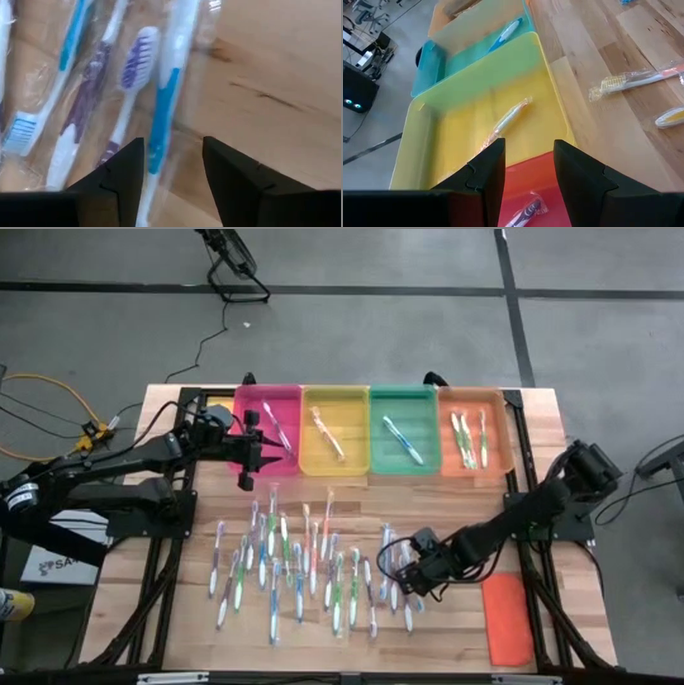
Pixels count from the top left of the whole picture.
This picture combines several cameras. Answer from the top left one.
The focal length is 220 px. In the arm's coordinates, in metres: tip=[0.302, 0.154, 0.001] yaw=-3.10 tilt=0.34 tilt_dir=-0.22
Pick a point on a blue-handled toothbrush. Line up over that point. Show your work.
Blue-handled toothbrush: at (162, 121)
Where the gripper would land: (179, 140)
Gap right in the image: about -0.008 m
Gap up in the image: about 0.011 m
Image right, in the arm's axes = (cos(yaw), sin(yaw)) = (cos(-3.10), sin(-3.10)) = (-0.999, -0.042)
Image up, in the arm's axes = (-sin(yaw), cos(yaw)) = (0.042, -0.999)
Move = gap right * image right + gap up * image up = -0.008 * (-0.999, -0.042) + 0.011 * (0.042, -0.999) = (0.008, -0.011) m
Goal = tip + move = (0.302, 0.154) + (0.008, -0.011) = (0.310, 0.143) m
Length of the move = sqrt(0.008^2 + (-0.011)^2) = 0.014 m
Lined up before moving (within 0.02 m)? 0.014 < 0.02, so yes
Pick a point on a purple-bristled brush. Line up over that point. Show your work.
Purple-bristled brush: at (133, 75)
Where the gripper would land: (179, 140)
Gap right in the image: about -0.021 m
Gap up in the image: about 0.035 m
Image right, in the arm's axes = (cos(yaw), sin(yaw)) = (cos(-3.10), sin(-3.10)) = (-0.999, -0.042)
Image up, in the arm's axes = (-sin(yaw), cos(yaw)) = (0.042, -0.999)
Move = gap right * image right + gap up * image up = -0.021 * (-0.999, -0.042) + 0.035 * (0.042, -0.999) = (0.022, -0.034) m
Goal = tip + move = (0.302, 0.154) + (0.022, -0.034) = (0.324, 0.120) m
Length of the move = sqrt(0.022^2 + (-0.034)^2) = 0.040 m
Lined up before moving (within 0.02 m)? 0.040 >= 0.02, so no
